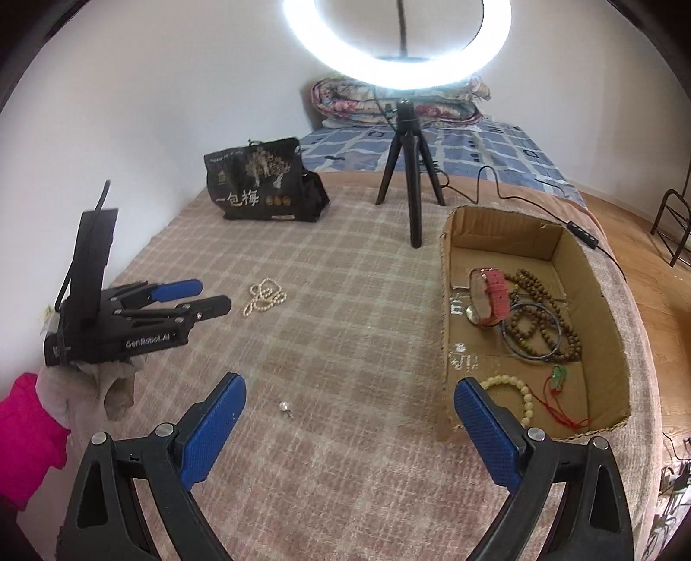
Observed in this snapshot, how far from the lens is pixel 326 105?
922 millimetres

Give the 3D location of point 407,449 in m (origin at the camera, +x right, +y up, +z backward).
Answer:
(0.048, -0.119, -0.185)

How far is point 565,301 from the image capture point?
0.786ft

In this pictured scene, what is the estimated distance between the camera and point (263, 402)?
0.229 m

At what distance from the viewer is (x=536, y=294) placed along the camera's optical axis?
0.808 ft

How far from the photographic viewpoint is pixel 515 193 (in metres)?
0.425

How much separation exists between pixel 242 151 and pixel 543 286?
1.595ft

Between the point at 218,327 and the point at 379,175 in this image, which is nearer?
the point at 218,327

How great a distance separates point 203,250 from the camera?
1.399 feet

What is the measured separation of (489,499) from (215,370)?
0.292 metres

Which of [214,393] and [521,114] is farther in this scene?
[521,114]

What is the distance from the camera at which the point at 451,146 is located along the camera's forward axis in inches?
27.86

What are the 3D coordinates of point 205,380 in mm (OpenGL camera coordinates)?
(-155, -88, -251)

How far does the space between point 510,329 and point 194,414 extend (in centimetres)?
26.6

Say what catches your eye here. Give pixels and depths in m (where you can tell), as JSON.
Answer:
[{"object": "red-strap watch", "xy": [488, 298], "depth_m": 0.216}, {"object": "cream bead bracelet", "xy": [516, 391]}, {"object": "small silver earring", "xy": [285, 408], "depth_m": 0.221}, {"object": "cardboard box", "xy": [600, 300]}, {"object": "black tripod", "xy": [408, 173], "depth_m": 0.322}]

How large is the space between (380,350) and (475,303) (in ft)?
0.356

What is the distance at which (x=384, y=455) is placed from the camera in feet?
0.603

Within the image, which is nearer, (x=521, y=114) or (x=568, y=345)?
(x=568, y=345)
